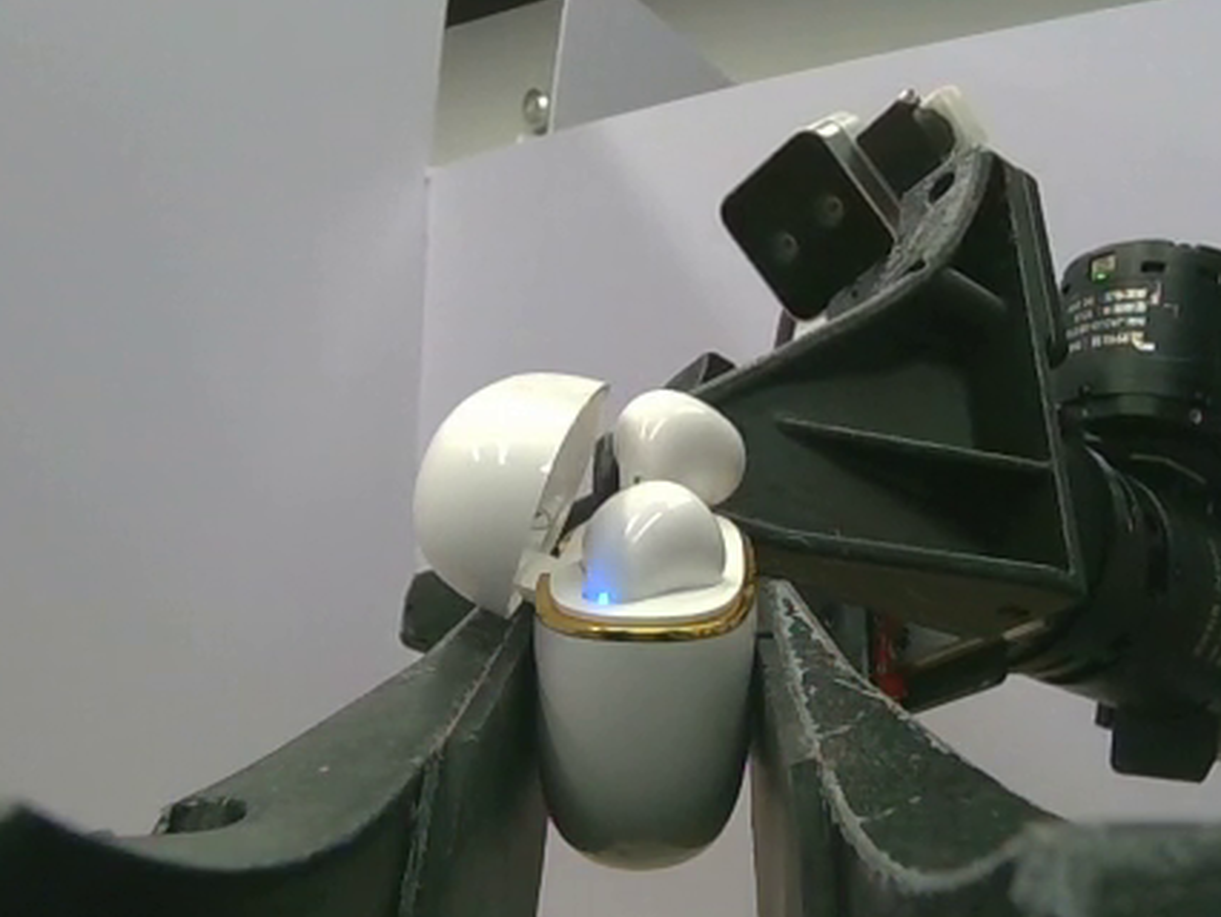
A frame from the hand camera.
1. Width of the small white earbud seen at (x=654, y=543) please. (in mm)
14 millimeters.
